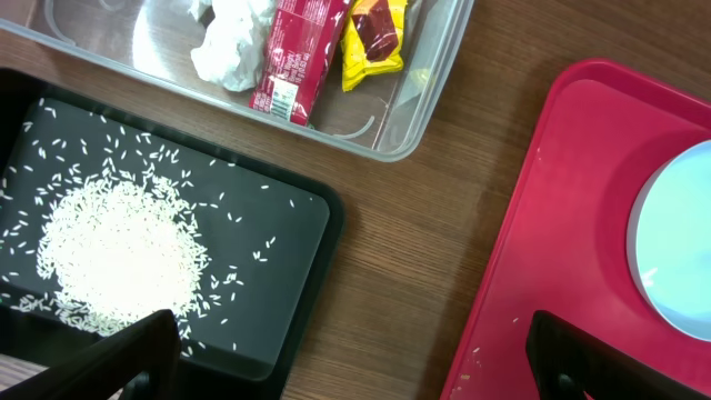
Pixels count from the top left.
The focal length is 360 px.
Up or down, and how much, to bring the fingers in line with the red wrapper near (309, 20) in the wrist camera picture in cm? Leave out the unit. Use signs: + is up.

7

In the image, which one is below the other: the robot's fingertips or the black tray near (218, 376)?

the black tray near (218, 376)

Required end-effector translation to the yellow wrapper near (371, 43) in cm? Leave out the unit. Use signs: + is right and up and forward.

[1, 6, 22]

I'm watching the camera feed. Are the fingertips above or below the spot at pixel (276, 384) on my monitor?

above

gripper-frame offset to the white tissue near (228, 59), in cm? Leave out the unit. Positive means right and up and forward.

[-9, 5, 19]

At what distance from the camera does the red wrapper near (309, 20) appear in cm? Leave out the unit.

25

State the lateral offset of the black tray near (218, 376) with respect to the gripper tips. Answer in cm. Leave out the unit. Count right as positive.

-11

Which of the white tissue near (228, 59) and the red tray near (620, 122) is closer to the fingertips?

white tissue

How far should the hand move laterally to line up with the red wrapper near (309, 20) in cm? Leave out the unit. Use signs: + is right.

-3

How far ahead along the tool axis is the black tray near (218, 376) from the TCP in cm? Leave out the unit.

13

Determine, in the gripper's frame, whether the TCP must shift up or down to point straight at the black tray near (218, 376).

down

